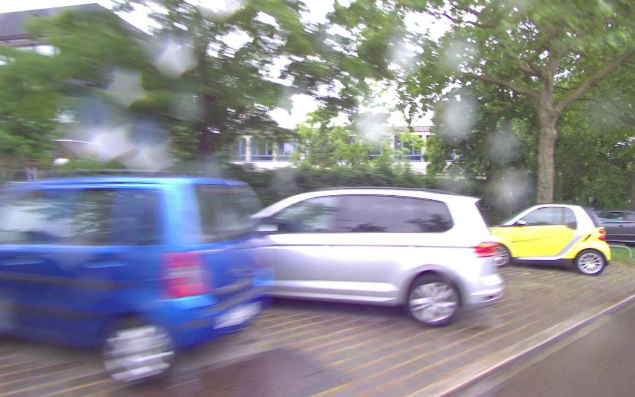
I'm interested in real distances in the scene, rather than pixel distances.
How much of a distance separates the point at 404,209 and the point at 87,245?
3.39 metres

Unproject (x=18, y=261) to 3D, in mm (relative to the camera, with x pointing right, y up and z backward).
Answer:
(-2581, -520, -3527)

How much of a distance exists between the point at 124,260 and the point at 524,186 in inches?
907

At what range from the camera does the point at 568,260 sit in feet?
28.8

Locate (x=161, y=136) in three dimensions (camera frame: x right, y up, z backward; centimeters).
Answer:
(-351, 134, -921)

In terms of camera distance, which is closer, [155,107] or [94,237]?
[94,237]

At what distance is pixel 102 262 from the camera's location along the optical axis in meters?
3.29

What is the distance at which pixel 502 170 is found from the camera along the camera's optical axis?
2030 centimetres

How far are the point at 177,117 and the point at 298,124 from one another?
21.6 metres

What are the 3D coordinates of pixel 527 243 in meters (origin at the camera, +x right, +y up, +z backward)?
(4.82, -0.99, -9.18)

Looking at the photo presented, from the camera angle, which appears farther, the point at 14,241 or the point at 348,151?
the point at 348,151

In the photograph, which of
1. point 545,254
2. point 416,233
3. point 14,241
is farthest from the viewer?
point 545,254

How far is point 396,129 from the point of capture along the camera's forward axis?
2920cm

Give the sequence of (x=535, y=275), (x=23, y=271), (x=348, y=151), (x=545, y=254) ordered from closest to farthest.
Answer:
(x=23, y=271) → (x=535, y=275) → (x=545, y=254) → (x=348, y=151)

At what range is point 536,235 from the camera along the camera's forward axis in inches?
358

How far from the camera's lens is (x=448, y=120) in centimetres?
2091

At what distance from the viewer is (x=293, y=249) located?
520 cm

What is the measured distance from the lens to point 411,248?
4.89m

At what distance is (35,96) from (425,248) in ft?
22.0

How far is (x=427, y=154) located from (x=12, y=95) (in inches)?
705

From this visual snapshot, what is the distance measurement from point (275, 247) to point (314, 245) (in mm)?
525

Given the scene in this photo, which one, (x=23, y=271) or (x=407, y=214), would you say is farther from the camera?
(x=407, y=214)

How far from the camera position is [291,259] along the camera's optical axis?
5180 mm
